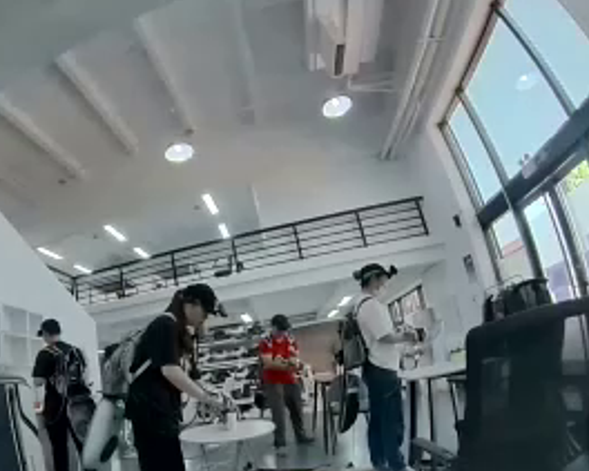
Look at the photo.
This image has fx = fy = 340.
[INFO] the surface at column 396, row 193 camera distance: 25 feet
[INFO] the surface at column 206, row 168 depth beyond the surface at column 30, row 85: 9 feet
[INFO] the surface at column 311, row 85 or the surface at column 192, row 293 in front: The surface at column 192, row 293
[INFO] 3D dist the surface at column 311, row 85 to the surface at column 192, row 293: 20 feet
[INFO] the surface at column 384, row 88 depth from viewpoint: 22 feet
[INFO] the surface at column 324, row 119 range from camera: 26 feet
